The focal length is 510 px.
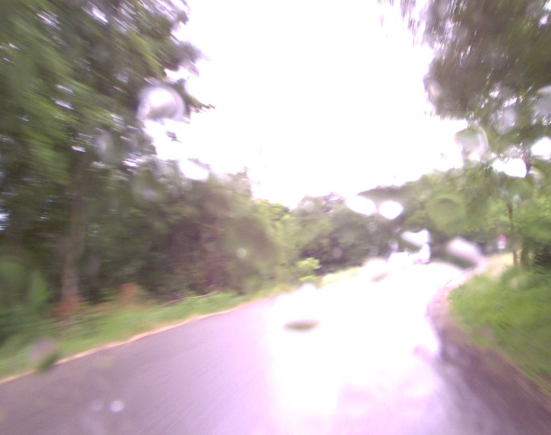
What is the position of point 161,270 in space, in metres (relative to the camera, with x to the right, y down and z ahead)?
(-6.03, 2.87, 28.02)

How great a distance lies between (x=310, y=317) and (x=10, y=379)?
7733 mm

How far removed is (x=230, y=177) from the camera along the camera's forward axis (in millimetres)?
27014

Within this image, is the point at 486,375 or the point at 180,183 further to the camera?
the point at 180,183

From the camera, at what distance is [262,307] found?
16.3 metres

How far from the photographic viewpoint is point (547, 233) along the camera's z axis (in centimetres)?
1400

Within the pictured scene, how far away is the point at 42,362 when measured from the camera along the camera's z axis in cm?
783

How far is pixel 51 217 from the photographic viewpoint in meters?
21.7

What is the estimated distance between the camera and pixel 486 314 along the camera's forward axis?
11.8 metres

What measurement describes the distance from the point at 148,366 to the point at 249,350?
174 centimetres

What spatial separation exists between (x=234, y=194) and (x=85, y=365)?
66.9 ft

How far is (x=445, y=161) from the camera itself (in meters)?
19.7

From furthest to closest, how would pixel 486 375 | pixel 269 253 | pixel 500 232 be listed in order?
pixel 500 232 > pixel 269 253 > pixel 486 375

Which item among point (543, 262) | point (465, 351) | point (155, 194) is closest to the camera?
point (465, 351)

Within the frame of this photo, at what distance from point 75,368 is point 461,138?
347 inches

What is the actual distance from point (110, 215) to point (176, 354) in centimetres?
1871

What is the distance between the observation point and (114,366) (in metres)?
7.45

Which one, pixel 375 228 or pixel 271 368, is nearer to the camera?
pixel 271 368

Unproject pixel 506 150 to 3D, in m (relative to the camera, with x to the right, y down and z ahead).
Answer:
(5.23, -1.48, 11.26)

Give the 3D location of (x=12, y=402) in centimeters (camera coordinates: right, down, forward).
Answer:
(-288, 203, 576)

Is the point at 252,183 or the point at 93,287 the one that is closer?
the point at 93,287

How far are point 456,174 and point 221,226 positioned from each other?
11.4 metres

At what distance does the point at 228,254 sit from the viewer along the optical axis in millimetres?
26921
